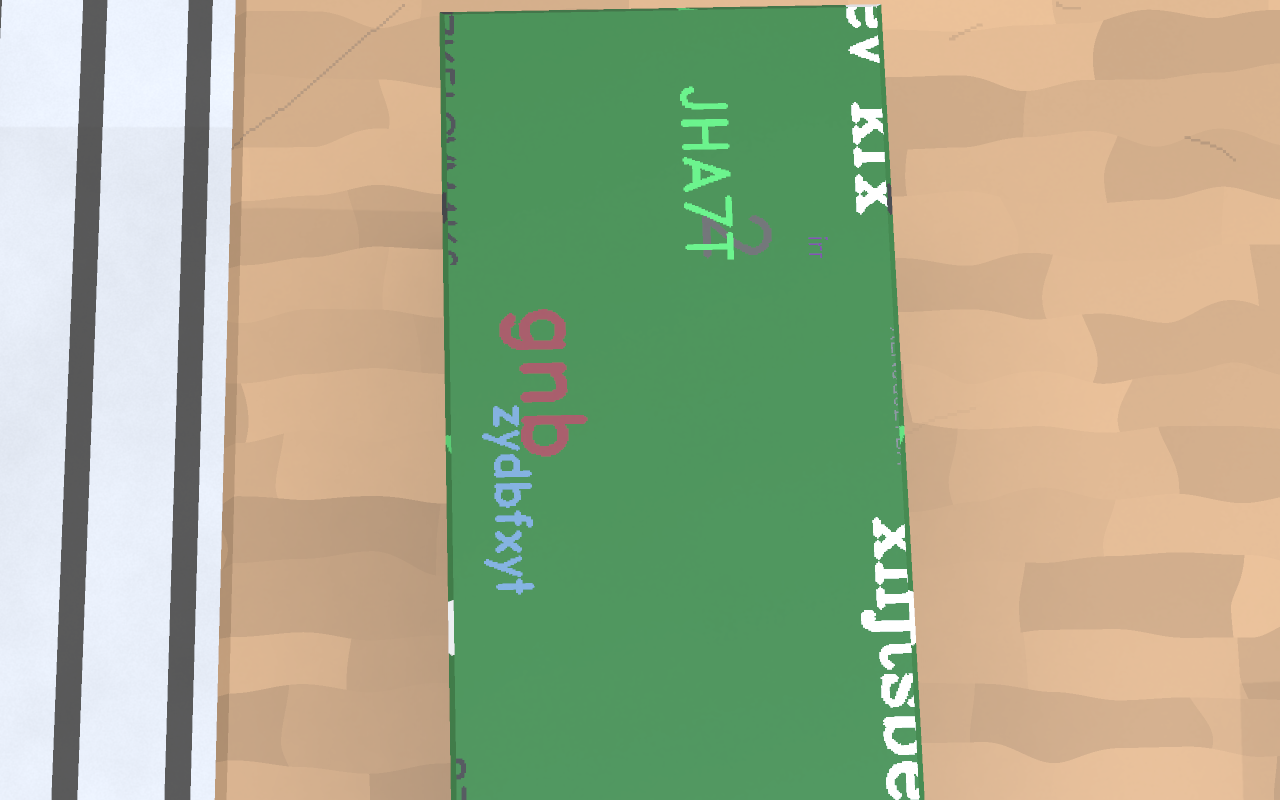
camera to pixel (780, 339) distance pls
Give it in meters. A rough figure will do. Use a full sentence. The depth at pixel (780, 339) is 0.66 m.
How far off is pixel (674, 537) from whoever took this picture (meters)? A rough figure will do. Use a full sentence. The distance between the lens and pixel (674, 537) is 0.65 m.
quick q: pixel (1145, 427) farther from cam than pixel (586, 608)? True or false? True.
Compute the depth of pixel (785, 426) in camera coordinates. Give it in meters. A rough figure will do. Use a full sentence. Pixel (785, 426) lies at roughly 0.66 m from the camera.
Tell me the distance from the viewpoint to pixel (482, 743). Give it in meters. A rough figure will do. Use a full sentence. The image puts pixel (482, 743) at a depth of 0.64 m.
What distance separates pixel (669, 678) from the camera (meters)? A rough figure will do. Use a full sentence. The z-distance from the camera to pixel (669, 678) is 0.64 m.
